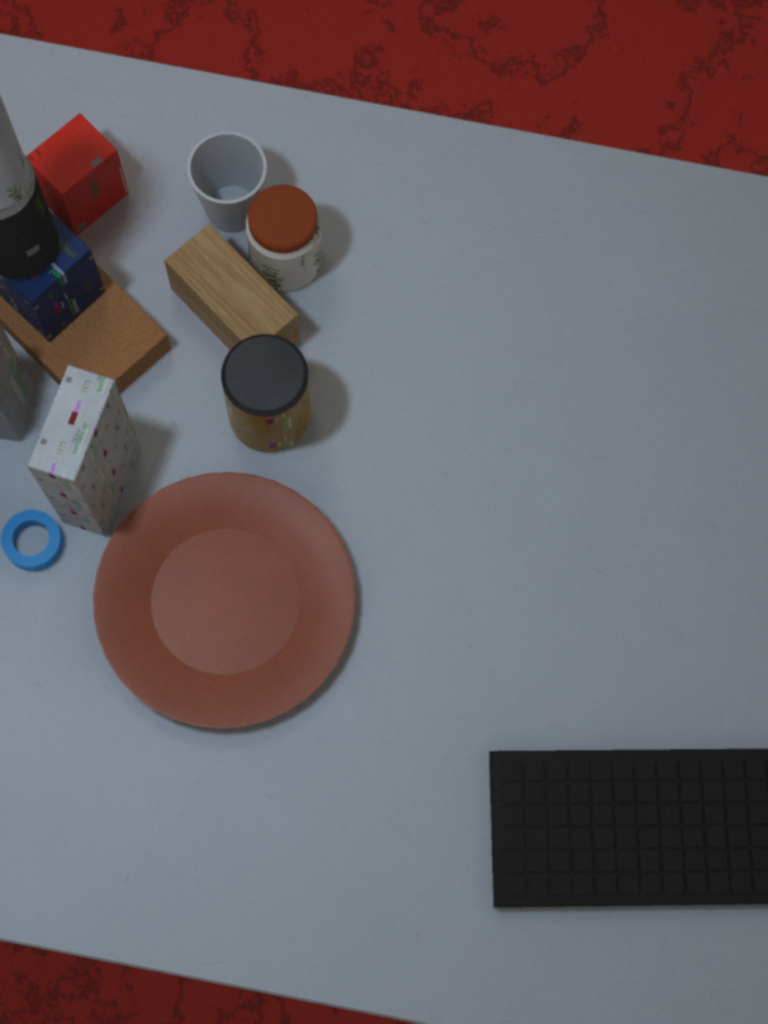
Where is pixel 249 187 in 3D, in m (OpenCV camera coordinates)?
(-0.126, -0.304, 1.516)

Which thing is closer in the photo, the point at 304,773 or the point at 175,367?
the point at 304,773

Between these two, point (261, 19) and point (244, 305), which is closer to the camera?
point (244, 305)

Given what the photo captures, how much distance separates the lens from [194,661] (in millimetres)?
1405

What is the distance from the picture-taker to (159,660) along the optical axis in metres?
1.400

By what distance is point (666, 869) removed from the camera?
1357mm

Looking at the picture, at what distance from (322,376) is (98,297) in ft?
0.700

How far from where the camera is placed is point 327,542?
1425mm

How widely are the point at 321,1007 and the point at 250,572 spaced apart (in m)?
0.839

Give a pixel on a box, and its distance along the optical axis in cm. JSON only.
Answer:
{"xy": [85, 450], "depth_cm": 127.5}

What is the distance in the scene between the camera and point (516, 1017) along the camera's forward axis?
1.339 m

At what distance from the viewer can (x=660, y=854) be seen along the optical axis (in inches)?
53.67

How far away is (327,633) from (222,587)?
10.2 cm

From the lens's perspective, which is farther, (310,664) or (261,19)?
(261,19)

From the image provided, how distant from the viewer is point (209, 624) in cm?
141.4

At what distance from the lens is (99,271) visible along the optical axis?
146.3 cm

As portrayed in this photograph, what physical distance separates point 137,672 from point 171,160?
0.493 m

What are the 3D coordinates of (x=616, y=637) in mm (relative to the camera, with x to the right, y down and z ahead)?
(205, 111, 1425)
